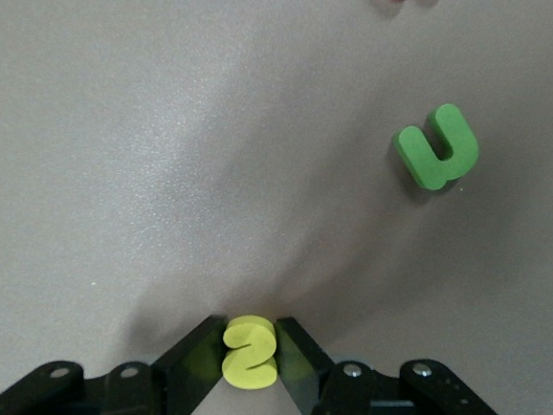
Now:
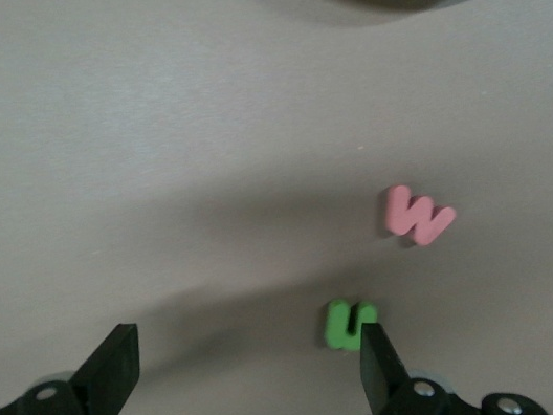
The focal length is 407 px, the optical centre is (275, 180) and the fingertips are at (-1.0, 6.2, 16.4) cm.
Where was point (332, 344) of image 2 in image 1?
[431, 186]
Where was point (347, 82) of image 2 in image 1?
out of view
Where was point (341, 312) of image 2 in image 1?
[414, 140]
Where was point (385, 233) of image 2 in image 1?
[392, 4]
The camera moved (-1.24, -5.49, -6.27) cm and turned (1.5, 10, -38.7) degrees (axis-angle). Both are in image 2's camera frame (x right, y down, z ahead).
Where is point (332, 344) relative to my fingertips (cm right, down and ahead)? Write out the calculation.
Match in image 1: (431, 186)
Lens distortion: small
With the camera's turn undone = (431, 186) rotated by (-1.5, -10, 38.7) degrees = (320, 265)
Disparity in y = 265 − 344 = -79 px
Pixels from centre = 265 − 180 = 85 px
Depth = (focal length × move down − pixels from centre × move ahead) / disparity = (407 × (-5.49) − 85 × (-6.27)) / (-79) = (-2234.43 − (-532.95)) / (-79) = -1701.48 / (-79) = 21.5 cm
Right of the camera = (x − centre x) × depth / focal length = (332 − 275) × 21.5 / 407 = 3.0 cm
Down from the camera = (y − centre y) × depth / focal length = (344 − 180) × 21.5 / 407 = 8.7 cm
Offset = (right, down, depth) − fingertips = (3.0, 8.7, 21.5) − (-1.0, 6.2, 16.4) = (4.0, 2.5, 5.1) cm
Between the fingers? no
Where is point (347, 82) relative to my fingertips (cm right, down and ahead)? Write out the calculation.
Match in image 1: out of view, so can't triangulate
Depth ≈ 20.7 cm
Right of the camera = (x − centre x) × depth / focal length = (347 − 275) × 20.7 / 407 = 3.7 cm
Down from the camera = (y − centre y) × depth / focal length = (82 − 180) × 20.7 / 407 = -5.0 cm
Offset = (right, down, depth) − fingertips = (3.7, -5.0, 20.7) − (-1.0, 6.2, 16.4) = (4.7, -11.2, 4.3) cm
Between the fingers? no
